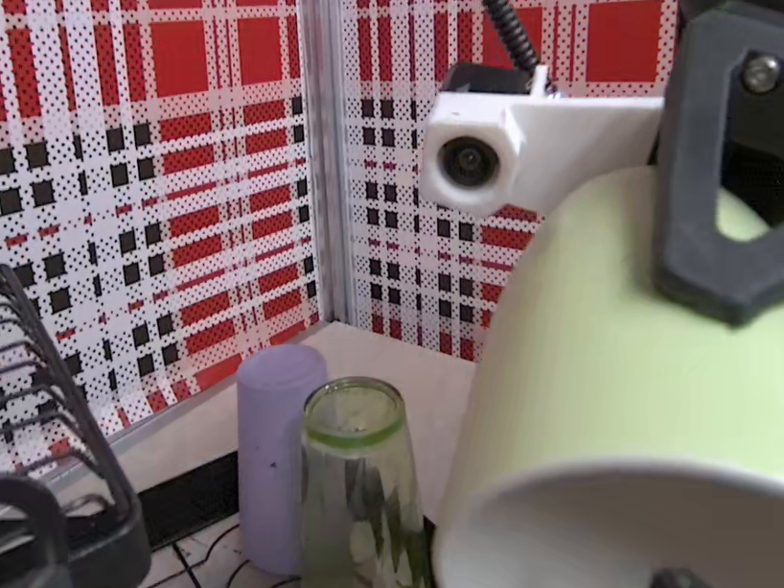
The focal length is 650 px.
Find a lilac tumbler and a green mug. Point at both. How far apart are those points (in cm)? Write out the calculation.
Lilac tumbler: pixel (277, 379), depth ~ 43.2 cm
Green mug: pixel (660, 439), depth ~ 9.7 cm
Difference in the image plane ~ 11.4 cm
Depth difference = 43.2 - 9.7 = 33.5 cm
Total distance = sqrt(difference in the image plane**2 + depth difference**2) = sqrt(11.4**2 + 33.5**2) = 35.4 cm
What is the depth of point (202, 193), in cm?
74.3
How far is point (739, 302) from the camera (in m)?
0.111
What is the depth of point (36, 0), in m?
0.556
